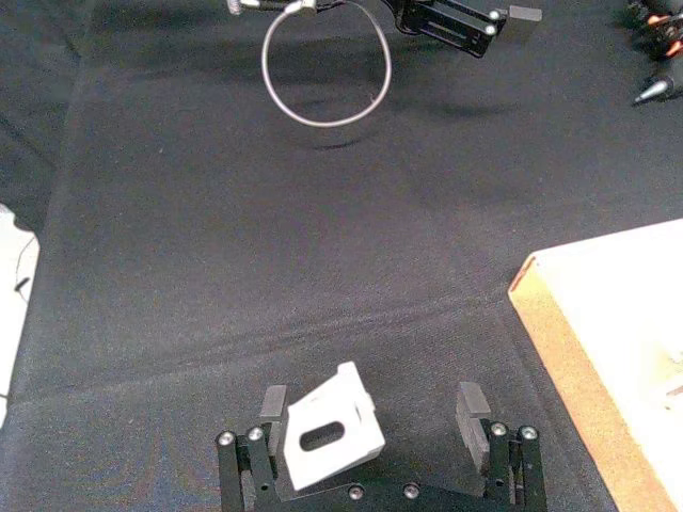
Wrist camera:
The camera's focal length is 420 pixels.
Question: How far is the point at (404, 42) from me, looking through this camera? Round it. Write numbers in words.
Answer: thirty-eight centimetres

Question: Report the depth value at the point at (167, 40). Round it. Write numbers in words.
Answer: thirty-eight centimetres

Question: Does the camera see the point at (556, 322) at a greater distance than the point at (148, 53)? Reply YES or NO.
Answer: NO

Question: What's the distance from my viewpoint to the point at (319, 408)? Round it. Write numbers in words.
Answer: nineteen centimetres

